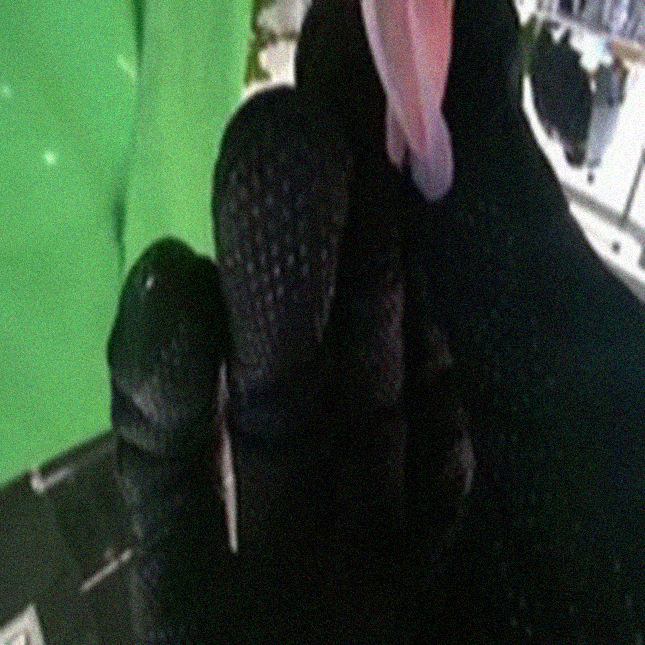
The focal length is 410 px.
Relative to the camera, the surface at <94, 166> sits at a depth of 102.2 cm.
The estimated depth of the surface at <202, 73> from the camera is 115.9 cm.
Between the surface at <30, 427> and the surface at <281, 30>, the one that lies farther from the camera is the surface at <281, 30>.
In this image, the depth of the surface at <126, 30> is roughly 99.3 cm.
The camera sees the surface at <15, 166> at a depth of 89.6 cm.
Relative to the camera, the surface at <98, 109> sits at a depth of 99.2 cm.
